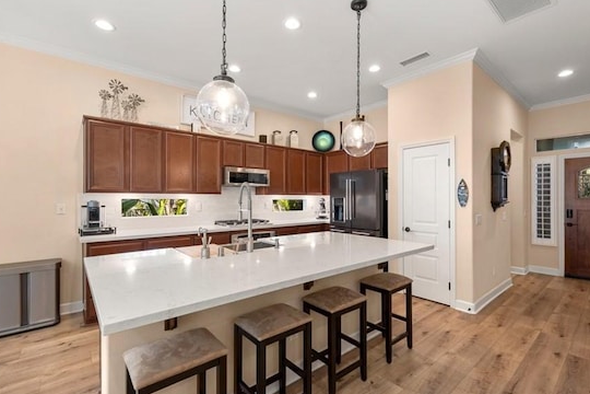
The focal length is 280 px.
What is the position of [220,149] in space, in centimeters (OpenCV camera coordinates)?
(-114, -72, 436)

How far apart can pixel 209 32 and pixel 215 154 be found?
1764 mm

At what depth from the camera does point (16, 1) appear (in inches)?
98.8

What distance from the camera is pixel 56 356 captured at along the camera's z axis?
2459 mm

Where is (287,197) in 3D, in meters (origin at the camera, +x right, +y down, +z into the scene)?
(-0.14, 0.02, 5.66)

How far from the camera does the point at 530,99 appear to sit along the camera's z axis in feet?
15.4

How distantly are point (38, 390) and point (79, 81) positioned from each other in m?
3.18

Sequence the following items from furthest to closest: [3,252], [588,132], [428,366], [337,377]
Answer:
[588,132]
[3,252]
[428,366]
[337,377]

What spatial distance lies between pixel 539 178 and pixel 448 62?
10.4 ft

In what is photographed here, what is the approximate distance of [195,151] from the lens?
4104 mm

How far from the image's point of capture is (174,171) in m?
3.91

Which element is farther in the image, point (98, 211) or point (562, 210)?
point (562, 210)

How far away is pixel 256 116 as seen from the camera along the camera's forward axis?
16.7 feet

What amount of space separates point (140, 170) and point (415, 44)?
358 cm

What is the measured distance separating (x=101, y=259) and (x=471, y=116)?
12.7ft

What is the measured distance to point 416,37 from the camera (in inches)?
118

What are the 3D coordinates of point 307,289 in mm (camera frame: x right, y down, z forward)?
(97, 709, 2180)

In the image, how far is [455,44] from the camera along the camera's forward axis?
122 inches

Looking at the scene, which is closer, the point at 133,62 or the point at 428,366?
the point at 428,366

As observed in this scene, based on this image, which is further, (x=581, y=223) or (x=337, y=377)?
(x=581, y=223)

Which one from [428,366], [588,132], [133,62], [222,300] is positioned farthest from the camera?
[588,132]

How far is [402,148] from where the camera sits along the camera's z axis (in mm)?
3979

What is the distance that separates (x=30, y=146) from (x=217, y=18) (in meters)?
2.50
